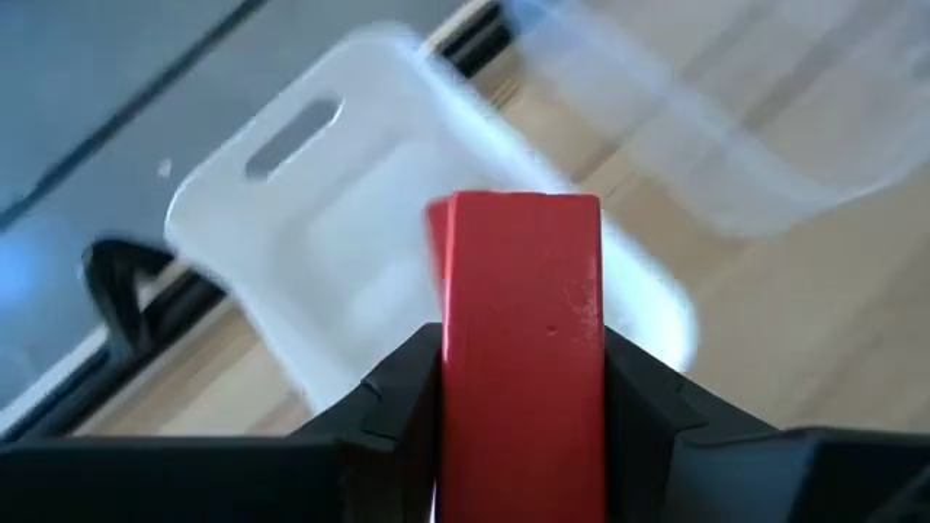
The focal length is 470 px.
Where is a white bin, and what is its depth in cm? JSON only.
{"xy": [305, 237], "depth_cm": 28.0}
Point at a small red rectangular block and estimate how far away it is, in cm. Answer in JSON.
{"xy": [525, 472], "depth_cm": 7.7}
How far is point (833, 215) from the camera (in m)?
0.229
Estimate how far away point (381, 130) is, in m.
0.263
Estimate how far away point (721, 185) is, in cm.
24.3
